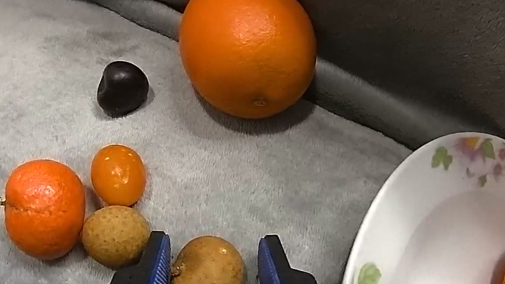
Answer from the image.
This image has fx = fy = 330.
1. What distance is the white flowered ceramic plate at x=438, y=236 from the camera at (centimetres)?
Somewhere near 12.0 centimetres.
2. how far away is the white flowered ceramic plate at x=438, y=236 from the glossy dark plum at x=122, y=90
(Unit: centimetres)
Somewhere around 16.5 centimetres.
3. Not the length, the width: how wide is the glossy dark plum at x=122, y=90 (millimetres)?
Close to 26 millimetres.
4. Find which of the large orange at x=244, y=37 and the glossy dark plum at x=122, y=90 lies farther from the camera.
The glossy dark plum lies farther out.
